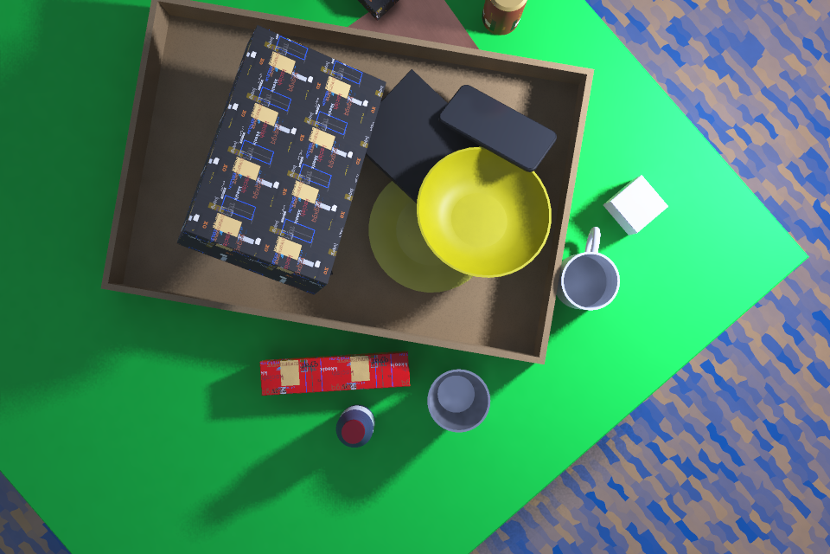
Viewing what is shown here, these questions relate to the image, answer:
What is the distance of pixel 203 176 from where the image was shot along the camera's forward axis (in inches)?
50.31

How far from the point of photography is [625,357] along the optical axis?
1486 mm

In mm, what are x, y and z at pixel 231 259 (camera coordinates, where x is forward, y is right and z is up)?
(1297, -225, 22)

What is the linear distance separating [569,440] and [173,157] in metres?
0.683

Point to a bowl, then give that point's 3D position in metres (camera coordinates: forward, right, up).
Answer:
[483, 213], at (1.434, 0.093, 0.086)

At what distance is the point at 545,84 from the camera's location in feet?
4.886

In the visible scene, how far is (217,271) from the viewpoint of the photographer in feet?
4.873

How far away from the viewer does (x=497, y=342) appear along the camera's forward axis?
1.484 meters

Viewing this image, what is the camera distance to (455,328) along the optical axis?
1.484 metres

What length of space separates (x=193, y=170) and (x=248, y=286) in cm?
18.0

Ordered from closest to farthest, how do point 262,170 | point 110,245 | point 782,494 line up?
point 262,170 < point 110,245 < point 782,494

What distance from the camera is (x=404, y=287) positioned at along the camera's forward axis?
58.46 inches

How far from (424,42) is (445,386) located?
471 millimetres

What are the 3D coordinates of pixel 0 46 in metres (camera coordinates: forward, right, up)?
(1.493, -0.584, 0.325)

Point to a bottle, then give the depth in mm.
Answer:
[355,426], 1378 mm

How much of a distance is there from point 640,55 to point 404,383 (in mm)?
1087

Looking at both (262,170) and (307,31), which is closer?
(262,170)

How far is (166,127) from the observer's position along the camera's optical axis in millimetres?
1488

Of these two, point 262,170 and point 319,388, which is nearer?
point 262,170
